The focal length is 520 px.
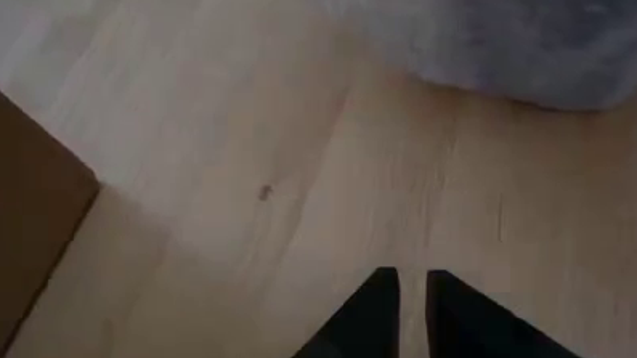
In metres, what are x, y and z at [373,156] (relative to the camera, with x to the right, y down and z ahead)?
(0.019, -0.008, 0.180)

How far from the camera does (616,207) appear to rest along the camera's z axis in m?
0.150

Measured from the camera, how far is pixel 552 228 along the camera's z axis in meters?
0.152

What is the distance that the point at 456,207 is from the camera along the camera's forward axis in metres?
0.163

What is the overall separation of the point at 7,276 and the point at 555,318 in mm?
167

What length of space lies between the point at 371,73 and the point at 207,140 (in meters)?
0.067

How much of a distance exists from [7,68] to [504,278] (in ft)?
0.775

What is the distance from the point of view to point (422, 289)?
0.152m

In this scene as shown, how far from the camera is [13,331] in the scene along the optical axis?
176mm

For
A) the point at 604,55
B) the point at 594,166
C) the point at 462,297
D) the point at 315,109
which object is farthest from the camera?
the point at 315,109

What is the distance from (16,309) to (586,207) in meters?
0.185

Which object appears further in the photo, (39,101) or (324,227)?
(39,101)

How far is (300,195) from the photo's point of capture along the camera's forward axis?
0.180m

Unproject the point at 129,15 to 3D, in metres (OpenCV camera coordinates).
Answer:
(-0.087, -0.075, 0.250)

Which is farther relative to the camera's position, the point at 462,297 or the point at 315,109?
the point at 315,109

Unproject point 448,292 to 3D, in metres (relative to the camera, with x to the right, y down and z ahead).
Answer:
(0.023, 0.020, 0.090)

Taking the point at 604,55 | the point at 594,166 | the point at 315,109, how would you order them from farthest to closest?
the point at 315,109, the point at 594,166, the point at 604,55

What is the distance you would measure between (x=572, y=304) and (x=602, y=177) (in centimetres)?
4.3

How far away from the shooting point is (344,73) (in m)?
0.202

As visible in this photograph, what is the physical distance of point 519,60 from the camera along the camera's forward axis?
0.136 meters

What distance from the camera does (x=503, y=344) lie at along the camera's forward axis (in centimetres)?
6.8

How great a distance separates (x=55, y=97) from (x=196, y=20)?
6.9 centimetres

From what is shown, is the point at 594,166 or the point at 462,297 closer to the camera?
the point at 462,297
